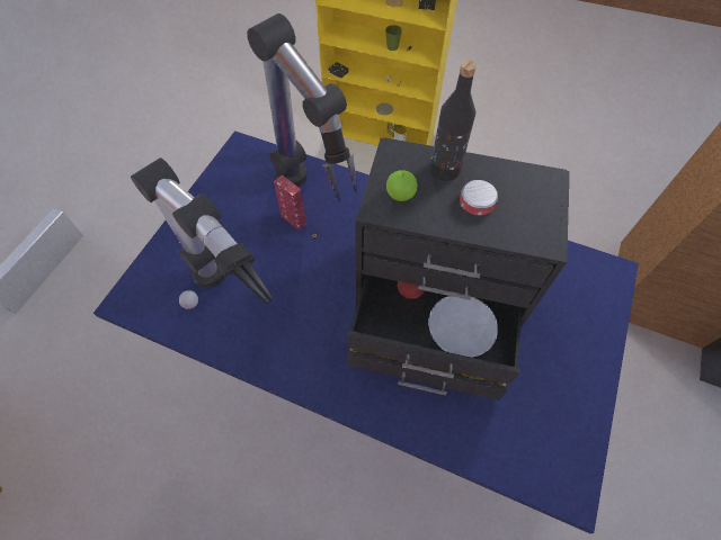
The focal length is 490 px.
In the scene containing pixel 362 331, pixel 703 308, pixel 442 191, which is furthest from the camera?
pixel 703 308

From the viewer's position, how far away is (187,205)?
121.9 cm

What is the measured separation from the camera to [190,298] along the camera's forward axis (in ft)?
4.924

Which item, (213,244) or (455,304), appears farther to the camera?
(455,304)

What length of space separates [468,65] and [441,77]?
1804 mm

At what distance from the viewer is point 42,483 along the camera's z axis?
210.1cm

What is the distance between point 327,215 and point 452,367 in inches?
28.63

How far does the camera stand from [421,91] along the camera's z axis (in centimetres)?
272.8

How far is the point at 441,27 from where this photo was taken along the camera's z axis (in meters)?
2.331

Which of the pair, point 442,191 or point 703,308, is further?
point 703,308

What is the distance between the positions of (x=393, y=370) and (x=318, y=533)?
1047mm

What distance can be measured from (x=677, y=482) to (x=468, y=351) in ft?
4.913

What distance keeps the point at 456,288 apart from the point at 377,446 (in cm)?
117.4

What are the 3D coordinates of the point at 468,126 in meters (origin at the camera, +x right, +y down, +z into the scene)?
(0.233, -0.311, 1.072)

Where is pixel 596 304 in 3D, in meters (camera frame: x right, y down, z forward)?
(0.742, 0.108, 1.556)

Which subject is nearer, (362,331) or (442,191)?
(442,191)

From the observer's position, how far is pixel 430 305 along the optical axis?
4.618ft

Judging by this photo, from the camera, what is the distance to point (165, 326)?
4.951 feet

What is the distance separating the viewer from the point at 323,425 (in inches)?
87.72

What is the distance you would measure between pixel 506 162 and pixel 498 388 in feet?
1.930

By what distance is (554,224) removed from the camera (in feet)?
3.777

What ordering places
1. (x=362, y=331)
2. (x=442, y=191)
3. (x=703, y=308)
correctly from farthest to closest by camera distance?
(x=703, y=308), (x=362, y=331), (x=442, y=191)

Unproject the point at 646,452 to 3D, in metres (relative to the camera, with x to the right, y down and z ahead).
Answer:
(1.256, 0.805, 2.177)
